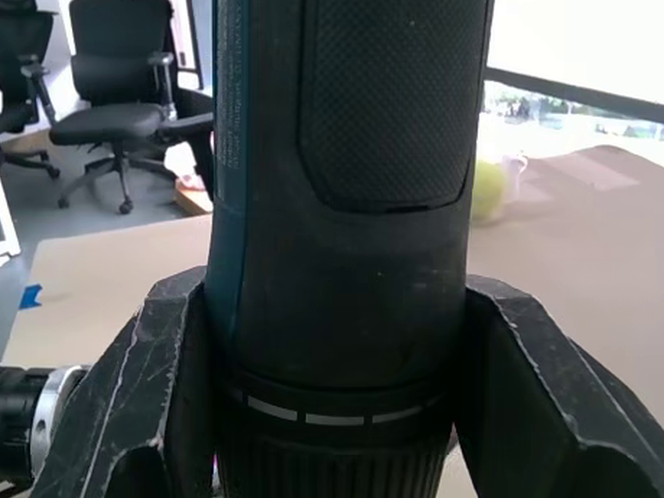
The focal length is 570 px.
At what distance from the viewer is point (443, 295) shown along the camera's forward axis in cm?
7.5

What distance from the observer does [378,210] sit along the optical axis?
0.220 ft

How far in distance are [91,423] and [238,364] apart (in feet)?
0.072

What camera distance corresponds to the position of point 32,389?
0.288 metres

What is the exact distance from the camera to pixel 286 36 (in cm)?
6.1

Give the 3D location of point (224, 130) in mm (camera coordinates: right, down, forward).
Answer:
(-13, -15, 69)

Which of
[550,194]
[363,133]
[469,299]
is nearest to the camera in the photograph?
[363,133]

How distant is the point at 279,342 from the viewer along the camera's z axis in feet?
0.240

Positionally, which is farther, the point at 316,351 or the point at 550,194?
the point at 550,194

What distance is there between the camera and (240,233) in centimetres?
7.1

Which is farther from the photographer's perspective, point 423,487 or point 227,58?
point 423,487

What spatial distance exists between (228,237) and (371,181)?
0.020m

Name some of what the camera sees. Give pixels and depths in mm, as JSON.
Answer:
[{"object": "barrel", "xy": [345, 165], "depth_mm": 65}]

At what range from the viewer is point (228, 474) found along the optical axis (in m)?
0.088

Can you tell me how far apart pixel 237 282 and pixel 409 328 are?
0.023 meters

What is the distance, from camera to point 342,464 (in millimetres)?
79

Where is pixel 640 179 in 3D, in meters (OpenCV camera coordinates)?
(0.381, -0.087, 0.722)

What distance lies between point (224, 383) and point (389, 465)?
26 millimetres
